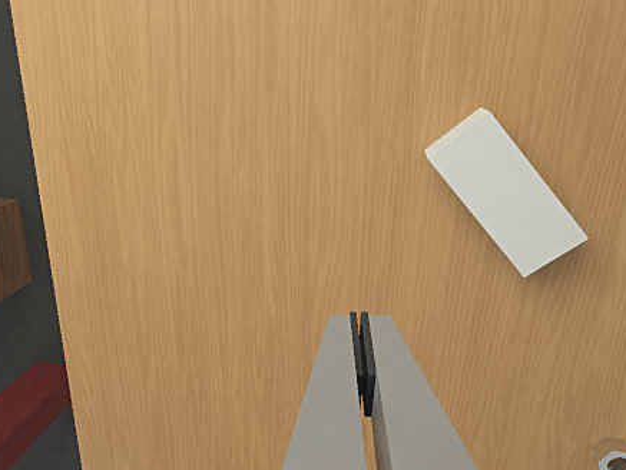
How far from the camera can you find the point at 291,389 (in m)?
0.48

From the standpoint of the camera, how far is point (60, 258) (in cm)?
47.2

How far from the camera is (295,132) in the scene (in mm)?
389

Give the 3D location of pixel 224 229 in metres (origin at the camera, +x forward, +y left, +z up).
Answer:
(0.432, 0.084, 0.005)

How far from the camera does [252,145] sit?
0.40 m

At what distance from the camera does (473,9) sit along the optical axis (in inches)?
13.22

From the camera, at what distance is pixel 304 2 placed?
0.35 meters

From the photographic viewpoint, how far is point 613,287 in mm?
397

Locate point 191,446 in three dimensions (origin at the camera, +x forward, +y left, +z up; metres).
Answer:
(0.536, 0.139, -0.239)

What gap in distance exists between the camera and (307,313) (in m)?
0.45

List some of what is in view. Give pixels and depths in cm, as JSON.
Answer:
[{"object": "block", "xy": [504, 192], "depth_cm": 34.7}, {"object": "nut", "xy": [619, 464], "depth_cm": 45.0}]
